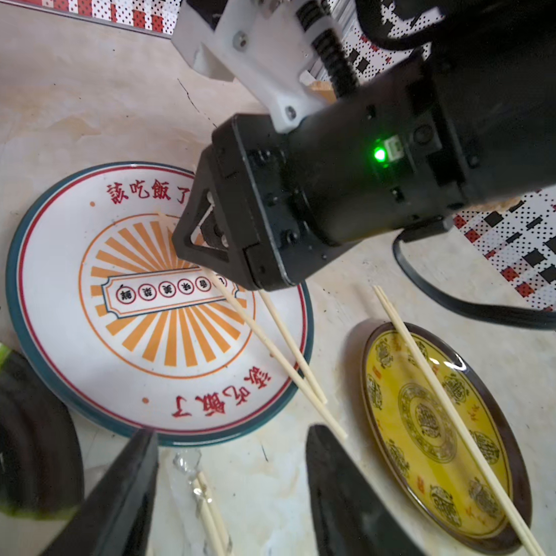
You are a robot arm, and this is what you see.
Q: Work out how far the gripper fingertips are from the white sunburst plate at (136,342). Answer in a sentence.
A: Measured from the fingertips, the white sunburst plate is 120mm away.
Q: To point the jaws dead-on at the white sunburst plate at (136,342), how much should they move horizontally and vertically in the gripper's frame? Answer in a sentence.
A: The in-plane displacement from the gripper axis to the white sunburst plate at (136,342) amounts to 56mm to the left and 48mm down.
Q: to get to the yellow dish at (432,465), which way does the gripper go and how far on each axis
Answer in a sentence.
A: The move that takes the tool tip to the yellow dish, in its own frame, is 147mm to the right, 150mm down and 90mm forward.
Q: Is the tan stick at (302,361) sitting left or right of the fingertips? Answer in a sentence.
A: Measured against the claw, the tan stick at (302,361) lies right.
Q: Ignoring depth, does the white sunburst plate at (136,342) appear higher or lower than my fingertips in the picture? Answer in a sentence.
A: The white sunburst plate at (136,342) is higher in the picture.
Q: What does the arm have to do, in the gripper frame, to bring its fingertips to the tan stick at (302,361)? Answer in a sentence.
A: The TCP reaches the tan stick at (302,361) after a tool-frame translation of 47mm to the right, 69mm down and 103mm forward.
